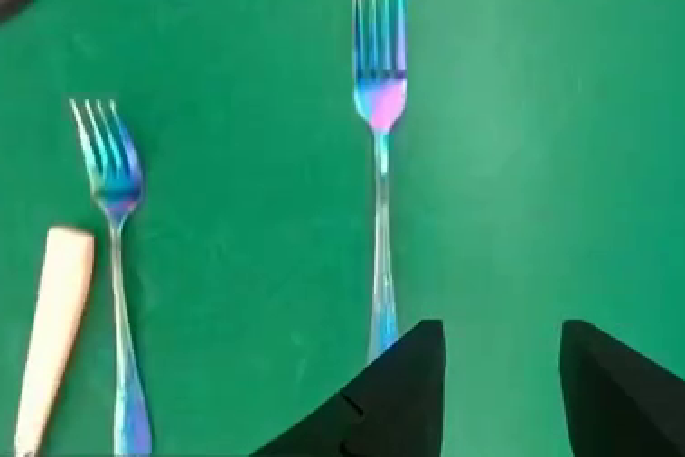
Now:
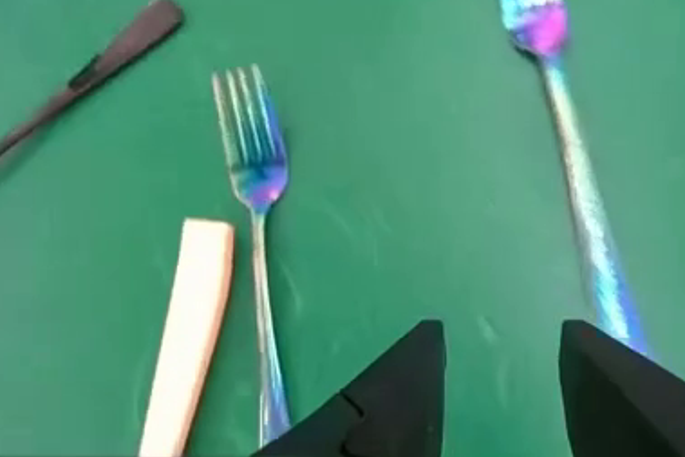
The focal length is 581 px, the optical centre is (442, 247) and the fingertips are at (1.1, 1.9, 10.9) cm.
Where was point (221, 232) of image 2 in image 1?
[82, 241]
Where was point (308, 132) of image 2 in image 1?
[163, 149]
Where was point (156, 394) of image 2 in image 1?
[25, 381]
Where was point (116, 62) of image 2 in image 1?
out of view
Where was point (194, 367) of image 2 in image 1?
[58, 361]
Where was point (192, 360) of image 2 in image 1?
[56, 355]
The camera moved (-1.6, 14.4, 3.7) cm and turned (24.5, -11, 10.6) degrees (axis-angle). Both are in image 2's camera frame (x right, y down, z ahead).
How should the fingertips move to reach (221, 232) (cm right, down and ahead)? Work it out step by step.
Same point in image 1: (82, 241)
Lens distortion: small
Without the rotation = (82, 241) rotated by (-24.5, 11, -10.6) degrees = (220, 552)
Disparity in y = 552 - 232 = 320 px
Pixels from centre = 552 - 247 = 305 px
Depth = (focal length · move down - pixels from centre · move ahead) / disparity = (581 · 14.4 - 305 · 3.7) / 320 = (8366.4 - 1128.5) / 320 = 7237.9 / 320 = 22.6 cm
Right of the camera = (x - centre x) · depth / focal length = (221 - 442) · 22.6 / 581 = -8.6 cm
Down from the camera = (y - centre y) · depth / focal length = (232 - 247) · 22.6 / 581 = -0.6 cm
Offset = (right, down, depth) - fingertips = (-8.6, -0.6, 22.6) - (1.1, 1.9, 10.9) = (-9.7, -2.5, 11.7) cm
Between the fingers? no
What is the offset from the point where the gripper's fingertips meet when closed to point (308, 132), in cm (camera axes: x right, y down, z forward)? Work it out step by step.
Same point in image 1: (163, 149)
Lens distortion: small
Without the rotation = (163, 149) rotated by (-24.5, 11, -10.6) degrees = (294, 441)
Disparity in y = 441 - 132 = 309 px
Pixels from centre = 441 - 247 = 194 px
Depth = (focal length · move down - pixels from centre · move ahead) / disparity = (581 · 14.4 - 194 · 3.7) / 309 = (8366.4 - 717.8) / 309 = 7648.6 / 309 = 24.8 cm
Right of the camera = (x - centre x) · depth / focal length = (308 - 442) · 24.8 / 581 = -5.7 cm
Down from the camera = (y - centre y) · depth / focal length = (132 - 247) · 24.8 / 581 = -4.9 cm
Offset = (right, down, depth) - fingertips = (-5.7, -4.9, 24.8) - (1.1, 1.9, 10.9) = (-6.8, -6.8, 13.9) cm
Between the fingers? no
